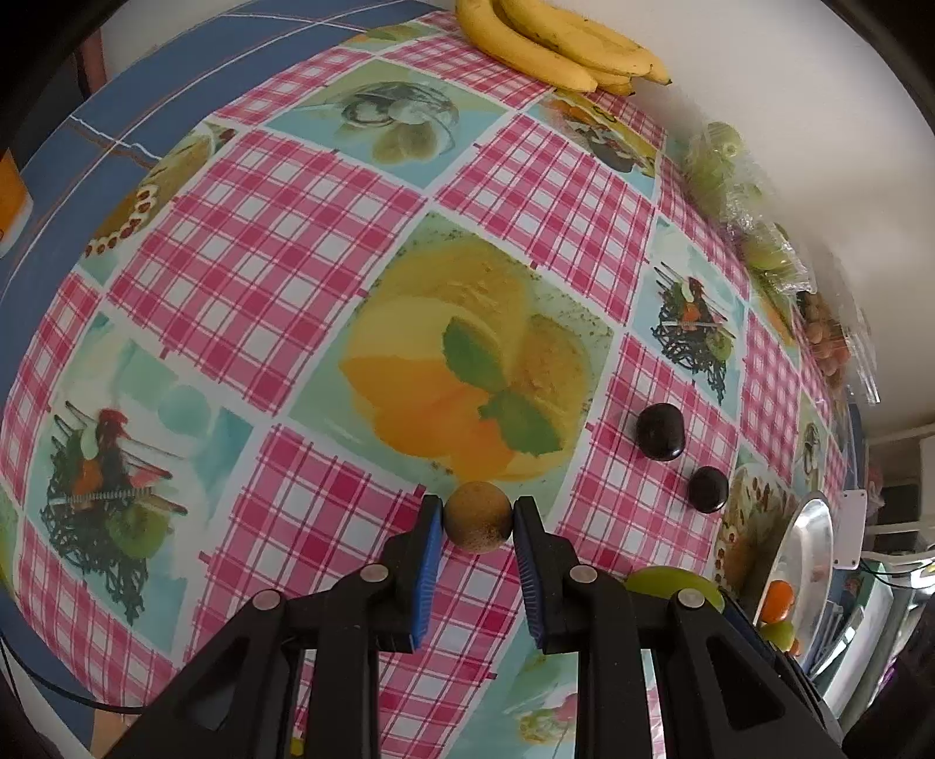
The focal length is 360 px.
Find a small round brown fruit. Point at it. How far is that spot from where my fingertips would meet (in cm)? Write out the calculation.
Where the fingertips would meet: pixel (473, 504), depth ≈ 13.1 cm
Small round brown fruit: pixel (478, 517), depth ≈ 11.1 cm
Ahead = object depth − fingertip depth = 11.1 − 13.1 = -2.0 cm
Right of the fingertips ≈ 0.2 cm
Down from the fingertips ≈ -0.1 cm
Distance = √(ahead² + right² + down²) = √((-2.0)² + 0.2² + (-0.1)²) = 2.0 cm
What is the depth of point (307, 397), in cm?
12.3
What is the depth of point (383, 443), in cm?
13.0
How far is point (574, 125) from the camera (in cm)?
20.3
